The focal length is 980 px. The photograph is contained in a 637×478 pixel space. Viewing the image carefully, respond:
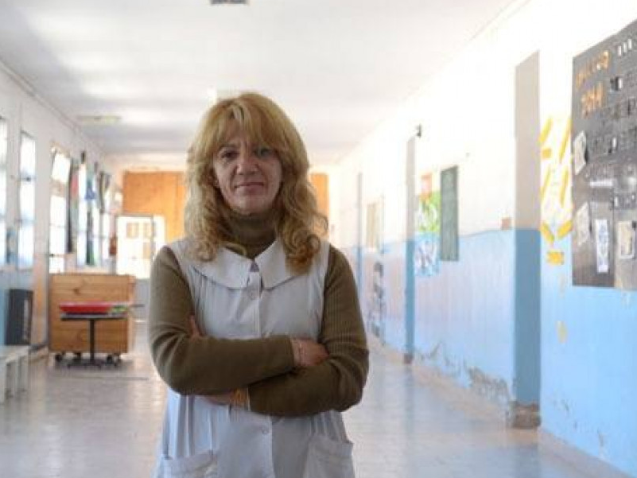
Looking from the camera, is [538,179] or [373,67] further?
[373,67]

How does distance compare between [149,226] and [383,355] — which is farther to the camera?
[149,226]

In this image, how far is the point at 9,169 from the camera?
34.8ft

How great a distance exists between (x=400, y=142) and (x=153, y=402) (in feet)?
17.8

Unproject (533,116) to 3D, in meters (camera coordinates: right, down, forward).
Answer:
(1.64, -0.94, 7.58)

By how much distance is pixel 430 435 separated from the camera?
706 centimetres

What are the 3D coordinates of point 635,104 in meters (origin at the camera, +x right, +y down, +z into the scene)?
(1.66, -0.70, 5.22)

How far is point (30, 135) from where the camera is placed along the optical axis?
11.7 m

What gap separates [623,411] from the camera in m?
5.30

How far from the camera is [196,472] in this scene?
165cm

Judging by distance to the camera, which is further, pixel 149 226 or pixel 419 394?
pixel 149 226

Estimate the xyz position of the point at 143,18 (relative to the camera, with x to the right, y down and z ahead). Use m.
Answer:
(-1.43, -1.80, 8.06)

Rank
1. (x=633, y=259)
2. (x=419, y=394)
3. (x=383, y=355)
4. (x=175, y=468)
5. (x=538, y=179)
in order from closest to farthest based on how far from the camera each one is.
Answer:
(x=175, y=468) < (x=633, y=259) < (x=538, y=179) < (x=419, y=394) < (x=383, y=355)

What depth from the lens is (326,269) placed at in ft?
5.86

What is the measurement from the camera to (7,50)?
9.44 metres

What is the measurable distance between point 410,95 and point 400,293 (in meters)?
2.55

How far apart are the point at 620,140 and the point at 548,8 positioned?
1.79 meters

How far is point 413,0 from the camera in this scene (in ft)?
24.6

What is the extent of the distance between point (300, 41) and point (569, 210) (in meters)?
3.54

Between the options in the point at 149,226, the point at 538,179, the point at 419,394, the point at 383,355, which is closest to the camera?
the point at 538,179

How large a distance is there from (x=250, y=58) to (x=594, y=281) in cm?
484

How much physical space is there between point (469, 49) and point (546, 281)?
3.04m

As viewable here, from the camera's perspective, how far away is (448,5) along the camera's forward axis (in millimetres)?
7663
